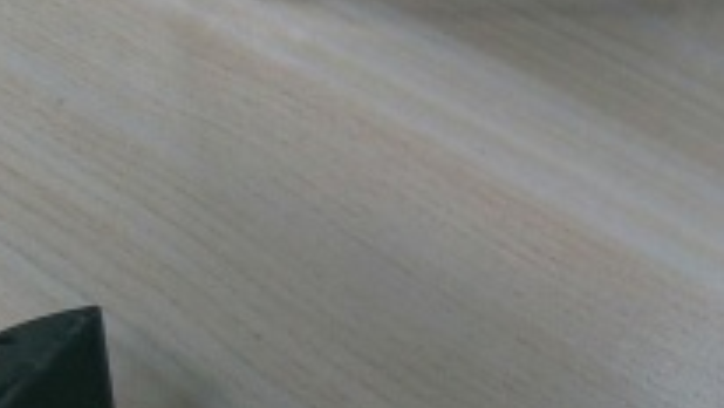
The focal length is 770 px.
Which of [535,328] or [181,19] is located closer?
[535,328]

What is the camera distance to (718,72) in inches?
5.00

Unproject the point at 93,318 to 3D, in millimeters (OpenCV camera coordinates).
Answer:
(-28, 12, 81)

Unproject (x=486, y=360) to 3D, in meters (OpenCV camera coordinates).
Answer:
(0.017, 0.021, 0.101)

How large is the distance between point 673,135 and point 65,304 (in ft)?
0.314

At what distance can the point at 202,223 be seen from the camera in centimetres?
11.6

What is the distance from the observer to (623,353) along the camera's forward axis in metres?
0.101

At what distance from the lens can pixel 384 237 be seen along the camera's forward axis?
4.45 inches

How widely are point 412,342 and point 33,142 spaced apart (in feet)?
0.228

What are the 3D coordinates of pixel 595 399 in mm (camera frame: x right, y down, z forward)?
(31, 26, 98)

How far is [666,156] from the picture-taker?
4.65 inches

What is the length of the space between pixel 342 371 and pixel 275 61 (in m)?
0.057

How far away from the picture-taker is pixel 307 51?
0.134 m

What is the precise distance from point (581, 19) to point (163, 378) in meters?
0.091

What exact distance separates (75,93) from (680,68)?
10.1cm

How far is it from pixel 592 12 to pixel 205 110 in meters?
0.069

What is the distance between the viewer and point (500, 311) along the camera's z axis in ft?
0.346

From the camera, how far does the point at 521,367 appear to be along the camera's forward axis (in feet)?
0.330

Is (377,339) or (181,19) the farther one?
(181,19)

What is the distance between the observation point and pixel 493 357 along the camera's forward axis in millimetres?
102

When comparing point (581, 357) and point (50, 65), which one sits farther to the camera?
point (50, 65)
